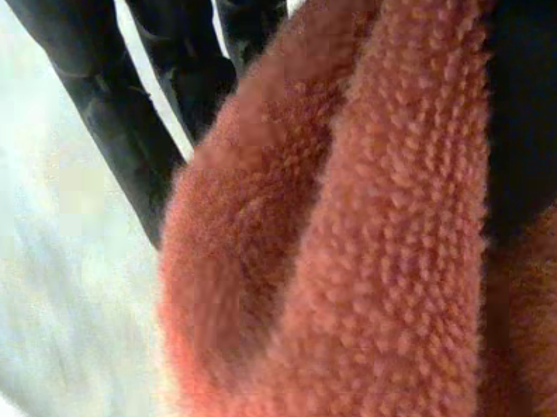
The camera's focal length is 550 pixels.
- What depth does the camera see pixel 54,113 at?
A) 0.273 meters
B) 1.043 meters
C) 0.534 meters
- C) 0.534 meters
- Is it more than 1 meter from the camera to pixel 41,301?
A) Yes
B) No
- B) No
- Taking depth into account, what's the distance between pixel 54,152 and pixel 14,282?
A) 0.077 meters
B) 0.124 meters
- B) 0.124 meters
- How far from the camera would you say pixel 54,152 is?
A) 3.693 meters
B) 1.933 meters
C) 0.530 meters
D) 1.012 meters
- C) 0.530 meters
